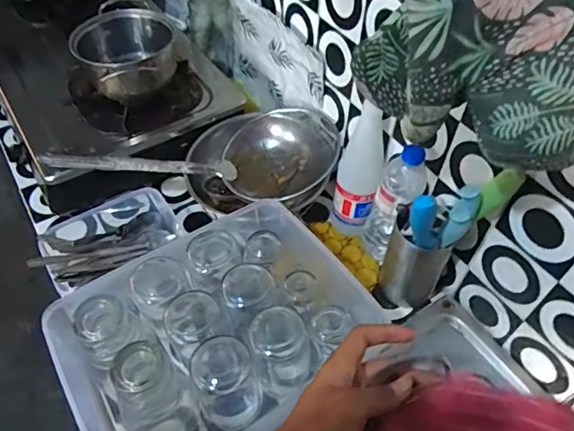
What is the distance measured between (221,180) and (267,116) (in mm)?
165

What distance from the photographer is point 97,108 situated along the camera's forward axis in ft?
2.782

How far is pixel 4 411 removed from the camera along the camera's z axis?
1.557 meters

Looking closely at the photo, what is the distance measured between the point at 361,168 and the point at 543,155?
372 millimetres

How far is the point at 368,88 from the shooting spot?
1.487 ft

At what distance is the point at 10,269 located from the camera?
5.618 ft

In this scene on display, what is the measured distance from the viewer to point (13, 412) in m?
1.561

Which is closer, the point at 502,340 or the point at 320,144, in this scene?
the point at 502,340

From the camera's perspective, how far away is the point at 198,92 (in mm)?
888

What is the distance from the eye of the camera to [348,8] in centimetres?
69.7

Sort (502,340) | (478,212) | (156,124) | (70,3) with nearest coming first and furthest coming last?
(478,212) → (502,340) → (156,124) → (70,3)

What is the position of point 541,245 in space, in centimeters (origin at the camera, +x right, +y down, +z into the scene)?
(30.1, 3.5, 56.9)

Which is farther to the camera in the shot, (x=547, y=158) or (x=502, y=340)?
(x=502, y=340)

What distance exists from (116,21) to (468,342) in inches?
31.55

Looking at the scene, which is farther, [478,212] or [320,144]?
[320,144]

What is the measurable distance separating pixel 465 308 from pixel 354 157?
0.954ft

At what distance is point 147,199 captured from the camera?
86.4cm

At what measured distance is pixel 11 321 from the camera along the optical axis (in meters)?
1.641

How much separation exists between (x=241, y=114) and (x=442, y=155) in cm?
40.5

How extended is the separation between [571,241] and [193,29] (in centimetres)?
88.5

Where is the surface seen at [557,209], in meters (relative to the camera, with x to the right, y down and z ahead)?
(0.297, -0.007, 0.527)

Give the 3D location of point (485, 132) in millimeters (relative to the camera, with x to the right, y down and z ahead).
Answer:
(171, -72, 415)

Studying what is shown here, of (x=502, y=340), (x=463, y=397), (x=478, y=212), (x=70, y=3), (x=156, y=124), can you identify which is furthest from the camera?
(x=70, y=3)
